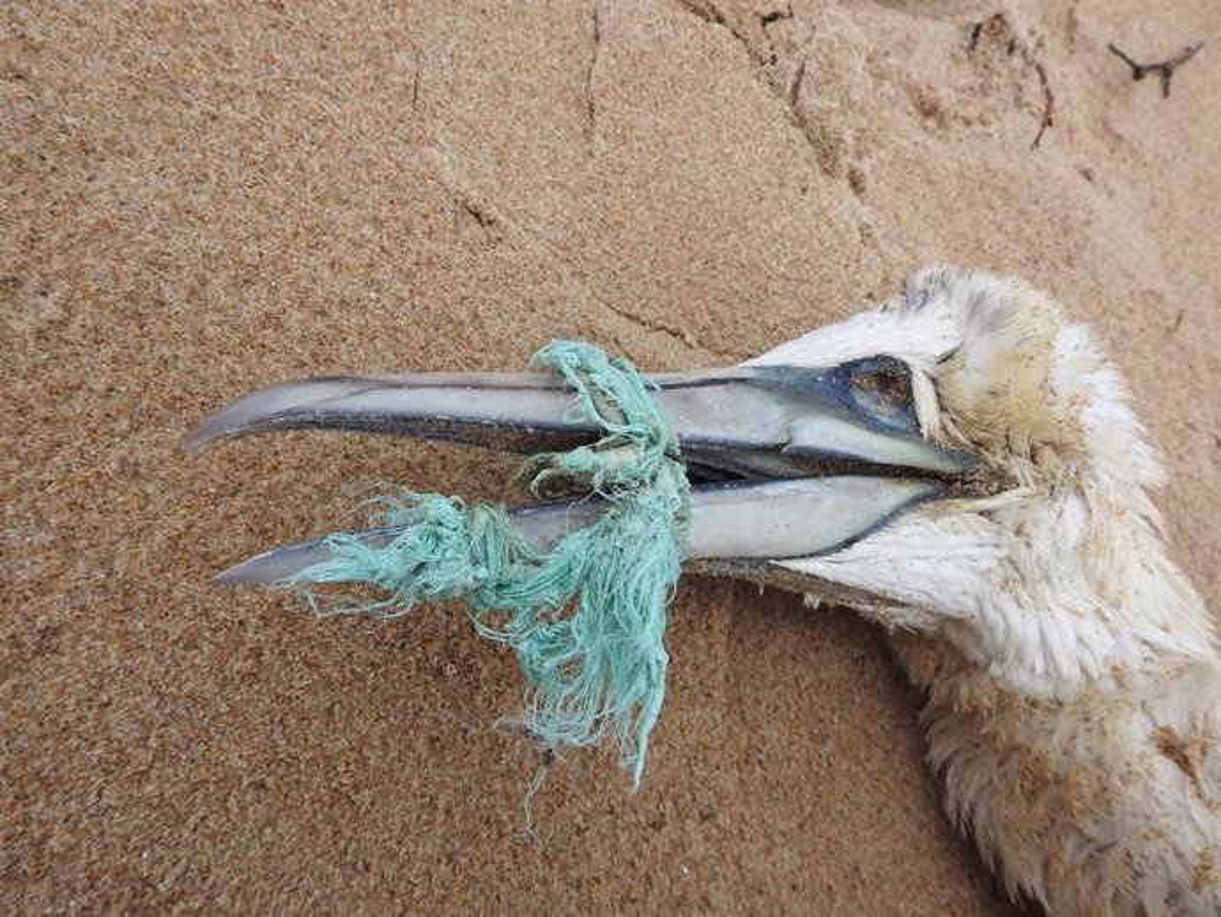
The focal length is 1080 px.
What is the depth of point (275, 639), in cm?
20.7
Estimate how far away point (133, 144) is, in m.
0.217
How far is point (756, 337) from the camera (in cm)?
27.4
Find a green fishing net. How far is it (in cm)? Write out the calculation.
Pixel: (561, 583)
Opposite edges: (526, 724), (614, 360)
Size in pixels = √((614 − 526)² + (724 − 360)²) = 374 px
True size ≈ 6.7 cm
Distance from the camera = focal length × true size / size in pixels = 1080 × 6.7 / 374 = 19.3 cm
